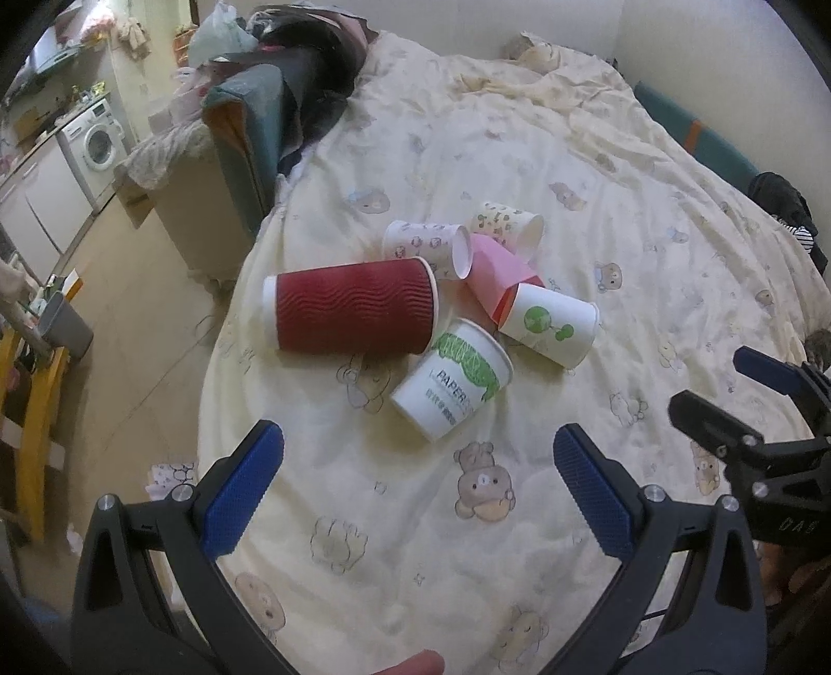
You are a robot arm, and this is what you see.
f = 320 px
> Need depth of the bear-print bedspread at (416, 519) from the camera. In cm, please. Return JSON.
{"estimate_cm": 21.9}
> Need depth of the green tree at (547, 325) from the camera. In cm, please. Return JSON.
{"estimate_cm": 26.7}
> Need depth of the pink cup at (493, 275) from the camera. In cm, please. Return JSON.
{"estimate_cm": 29.7}
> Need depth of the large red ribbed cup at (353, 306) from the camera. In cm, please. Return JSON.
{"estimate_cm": 23.0}
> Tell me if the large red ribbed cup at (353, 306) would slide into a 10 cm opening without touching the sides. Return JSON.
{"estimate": true}
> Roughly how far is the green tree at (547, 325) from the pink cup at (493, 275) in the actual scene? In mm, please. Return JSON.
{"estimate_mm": 71}
